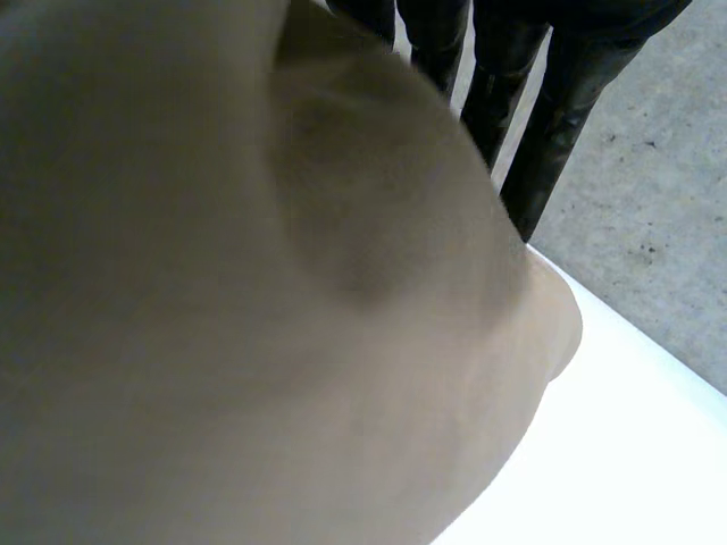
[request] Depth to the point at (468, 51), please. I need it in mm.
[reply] About 586mm
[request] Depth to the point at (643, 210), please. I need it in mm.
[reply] About 500mm
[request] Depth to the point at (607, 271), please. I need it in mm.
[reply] About 524mm
